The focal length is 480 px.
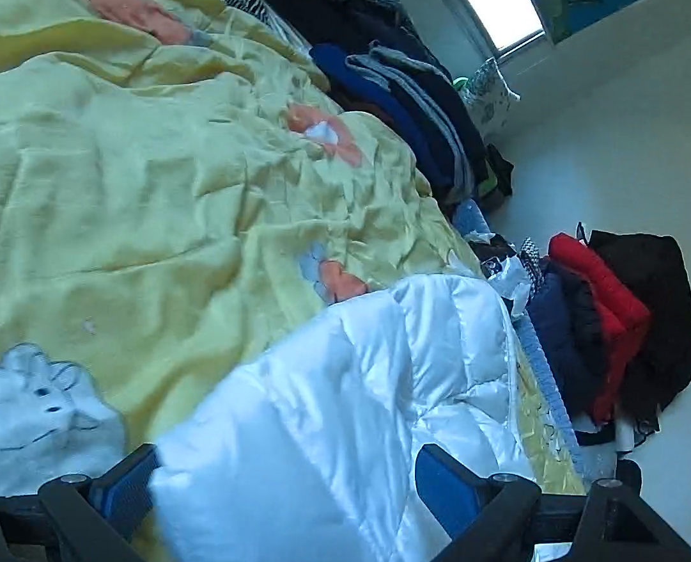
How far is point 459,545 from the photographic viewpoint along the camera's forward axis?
70 mm

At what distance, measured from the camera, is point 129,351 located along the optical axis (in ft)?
0.494

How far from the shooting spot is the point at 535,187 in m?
2.597

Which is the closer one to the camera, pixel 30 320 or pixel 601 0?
pixel 30 320

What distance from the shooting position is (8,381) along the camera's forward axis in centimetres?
11.1

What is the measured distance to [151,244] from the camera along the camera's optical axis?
18.4 centimetres

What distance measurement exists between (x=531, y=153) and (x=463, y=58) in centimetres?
78.4

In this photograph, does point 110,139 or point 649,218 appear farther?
point 649,218

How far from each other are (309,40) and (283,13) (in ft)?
0.218

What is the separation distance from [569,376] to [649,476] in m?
0.880

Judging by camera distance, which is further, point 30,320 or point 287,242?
point 287,242

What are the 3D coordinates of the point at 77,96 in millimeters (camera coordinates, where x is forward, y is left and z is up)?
(197, 127, 95)

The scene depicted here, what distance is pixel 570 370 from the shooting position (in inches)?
60.09

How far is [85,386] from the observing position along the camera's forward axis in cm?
13.1

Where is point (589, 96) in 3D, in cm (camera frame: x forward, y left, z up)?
(256.2, -152.6, 117.6)

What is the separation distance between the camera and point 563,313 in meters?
1.565

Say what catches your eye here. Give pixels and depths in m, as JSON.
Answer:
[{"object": "crumpled yellow bedspread", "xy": [72, 180], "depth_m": 0.168}, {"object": "small white garment", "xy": [34, 417], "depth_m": 0.112}]

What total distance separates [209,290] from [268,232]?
7.0 cm
